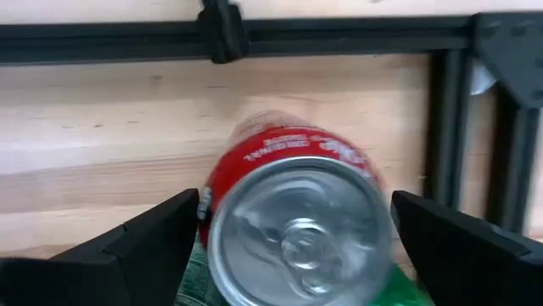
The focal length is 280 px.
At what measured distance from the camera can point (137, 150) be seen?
0.610 feet

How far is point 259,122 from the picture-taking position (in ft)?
0.62

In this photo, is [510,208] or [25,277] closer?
[25,277]

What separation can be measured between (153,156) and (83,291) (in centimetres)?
14.9

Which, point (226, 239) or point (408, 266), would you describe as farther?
point (408, 266)

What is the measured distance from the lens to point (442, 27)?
173mm

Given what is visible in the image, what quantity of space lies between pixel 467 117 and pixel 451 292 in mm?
149

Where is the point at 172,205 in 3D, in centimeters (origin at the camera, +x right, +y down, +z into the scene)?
(-3.3, 1.7, 8.7)

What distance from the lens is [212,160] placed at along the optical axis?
0.629 ft

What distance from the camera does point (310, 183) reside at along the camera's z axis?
0.09 m

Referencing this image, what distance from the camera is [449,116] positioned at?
18.6cm

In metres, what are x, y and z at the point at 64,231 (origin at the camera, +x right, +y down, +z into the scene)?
(-0.151, 0.056, 0.193)

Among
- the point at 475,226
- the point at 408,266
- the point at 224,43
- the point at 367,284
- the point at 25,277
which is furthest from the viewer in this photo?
the point at 408,266

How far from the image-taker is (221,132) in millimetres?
189

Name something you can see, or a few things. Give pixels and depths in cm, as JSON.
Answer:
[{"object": "red can", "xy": [292, 216], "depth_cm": 8.9}]

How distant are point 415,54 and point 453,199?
108 millimetres

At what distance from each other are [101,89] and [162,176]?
68mm

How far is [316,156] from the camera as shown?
0.282 ft
